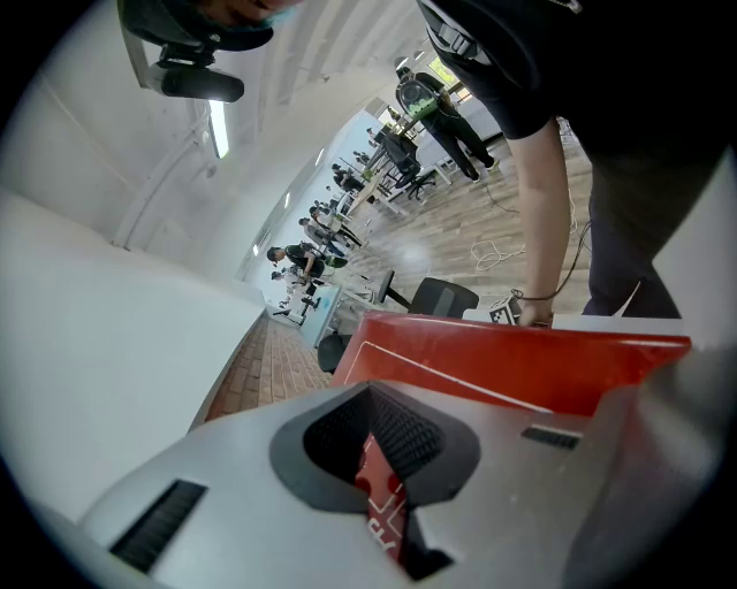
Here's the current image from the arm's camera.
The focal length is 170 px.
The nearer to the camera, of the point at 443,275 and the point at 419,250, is the point at 443,275.
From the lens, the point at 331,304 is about 2.12 m away.
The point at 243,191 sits 2.35 m from the camera.
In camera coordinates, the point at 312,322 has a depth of 2.36 m.
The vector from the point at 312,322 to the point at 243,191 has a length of 2.58 m.
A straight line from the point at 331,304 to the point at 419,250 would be 1.39 m long.
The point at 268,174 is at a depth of 2.52 m.
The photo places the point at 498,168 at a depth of 1.66 m.
